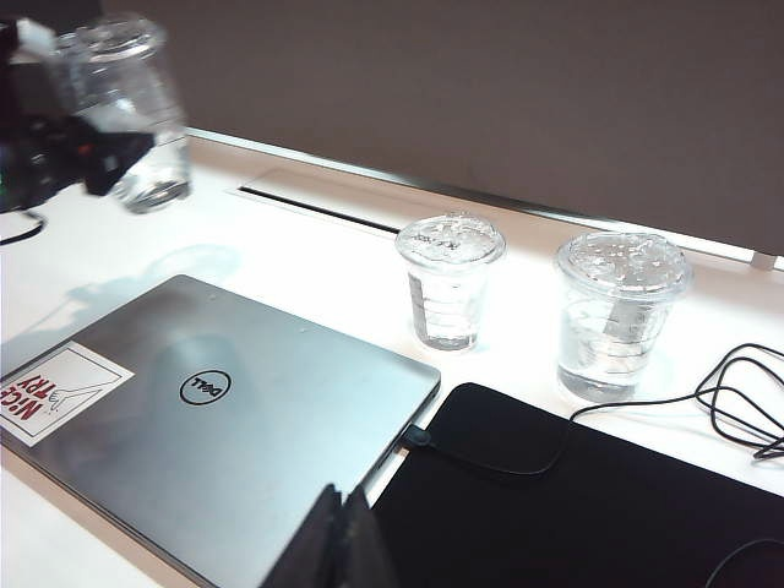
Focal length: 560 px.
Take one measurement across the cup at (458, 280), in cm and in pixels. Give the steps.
True size ~ 12.3 cm
Endpoints: (444, 216), (473, 345)
Apparent size = sqrt((473 - 444)**2 + (345 - 216)**2) = 132 px
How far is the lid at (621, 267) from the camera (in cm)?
40.1
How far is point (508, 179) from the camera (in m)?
0.750
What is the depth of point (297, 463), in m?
0.393
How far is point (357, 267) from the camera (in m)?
0.654
